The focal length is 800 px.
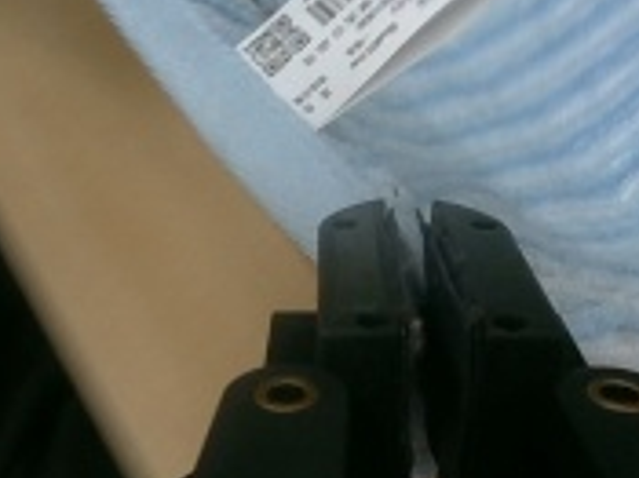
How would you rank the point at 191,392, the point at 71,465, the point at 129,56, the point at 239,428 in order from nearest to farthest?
the point at 239,428 → the point at 191,392 → the point at 71,465 → the point at 129,56

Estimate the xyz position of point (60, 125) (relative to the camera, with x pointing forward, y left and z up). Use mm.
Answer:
(287, 94, 41)

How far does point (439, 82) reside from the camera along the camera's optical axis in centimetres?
27.9

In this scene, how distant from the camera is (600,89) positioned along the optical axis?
27.1 cm

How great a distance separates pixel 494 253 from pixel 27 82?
252 millimetres

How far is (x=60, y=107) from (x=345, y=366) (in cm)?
24.3

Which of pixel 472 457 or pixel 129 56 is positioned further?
pixel 129 56

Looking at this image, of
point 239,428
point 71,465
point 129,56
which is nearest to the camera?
point 239,428

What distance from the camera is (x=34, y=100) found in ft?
0.968

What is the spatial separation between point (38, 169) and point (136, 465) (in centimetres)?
11.5

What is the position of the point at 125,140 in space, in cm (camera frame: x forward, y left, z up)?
(28.3, 6.9, 3.5)

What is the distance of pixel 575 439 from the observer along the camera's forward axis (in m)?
0.067

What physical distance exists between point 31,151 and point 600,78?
0.660 feet

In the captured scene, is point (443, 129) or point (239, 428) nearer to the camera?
point (239, 428)

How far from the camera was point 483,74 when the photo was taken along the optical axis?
0.916 feet

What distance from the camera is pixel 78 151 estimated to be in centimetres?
28.1

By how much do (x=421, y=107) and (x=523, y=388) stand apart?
0.205m

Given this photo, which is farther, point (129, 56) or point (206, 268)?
point (129, 56)

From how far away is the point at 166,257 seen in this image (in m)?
0.255

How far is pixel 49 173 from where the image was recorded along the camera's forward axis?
27.5cm

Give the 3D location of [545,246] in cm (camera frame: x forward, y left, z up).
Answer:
(24.0, -6.9, -0.2)

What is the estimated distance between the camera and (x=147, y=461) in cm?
21.7
